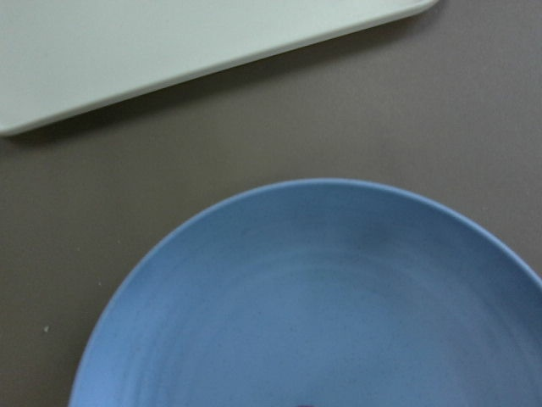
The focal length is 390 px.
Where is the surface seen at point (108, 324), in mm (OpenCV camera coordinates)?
(-75, 56, 179)

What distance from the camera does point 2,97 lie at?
247 millimetres

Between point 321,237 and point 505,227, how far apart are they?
0.092m

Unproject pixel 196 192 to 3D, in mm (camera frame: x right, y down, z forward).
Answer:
(-42, -5, 219)

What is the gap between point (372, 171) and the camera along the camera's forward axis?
8.28 inches

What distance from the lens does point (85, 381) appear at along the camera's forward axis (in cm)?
17.5

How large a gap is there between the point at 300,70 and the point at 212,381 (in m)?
0.174

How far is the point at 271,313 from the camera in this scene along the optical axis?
0.195 meters

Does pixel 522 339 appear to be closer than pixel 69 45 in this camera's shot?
Yes

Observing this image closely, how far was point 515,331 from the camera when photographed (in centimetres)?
17.4

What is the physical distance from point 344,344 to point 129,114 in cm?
17.7

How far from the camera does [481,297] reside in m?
0.181

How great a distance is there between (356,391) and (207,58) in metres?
0.198

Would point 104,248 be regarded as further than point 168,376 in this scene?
Yes

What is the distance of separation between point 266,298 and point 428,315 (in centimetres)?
7.8

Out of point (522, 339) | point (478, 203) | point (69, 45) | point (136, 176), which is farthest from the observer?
point (69, 45)

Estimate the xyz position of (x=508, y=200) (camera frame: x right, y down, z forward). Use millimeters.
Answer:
(120, -1, 199)

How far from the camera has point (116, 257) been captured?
8.50 inches

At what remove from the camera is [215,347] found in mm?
193

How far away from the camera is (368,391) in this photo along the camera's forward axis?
0.183 meters

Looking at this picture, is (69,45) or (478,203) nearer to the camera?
(478,203)

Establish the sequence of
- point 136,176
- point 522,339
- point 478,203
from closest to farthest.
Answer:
point 522,339 → point 478,203 → point 136,176

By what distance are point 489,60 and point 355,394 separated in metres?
0.190
